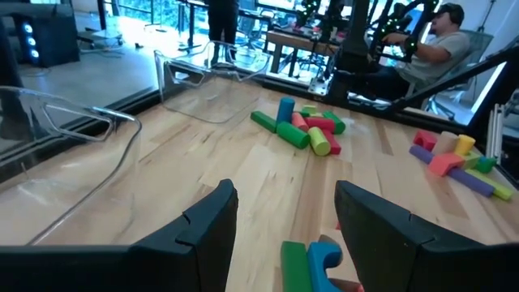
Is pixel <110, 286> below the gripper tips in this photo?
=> Yes.
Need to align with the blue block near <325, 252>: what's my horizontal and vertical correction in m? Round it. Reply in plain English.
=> To center the blue block near <325, 252> on the tool axis, the gripper moves 0.05 m to the right and 0.13 m down.
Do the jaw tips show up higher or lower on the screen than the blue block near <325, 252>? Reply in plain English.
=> In the photo, the jaw tips appear higher than the blue block near <325, 252>.
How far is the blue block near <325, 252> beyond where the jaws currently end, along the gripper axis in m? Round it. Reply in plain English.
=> In the gripper's forward direction, the gap from the tips to the blue block near <325, 252> measures 0.11 m.
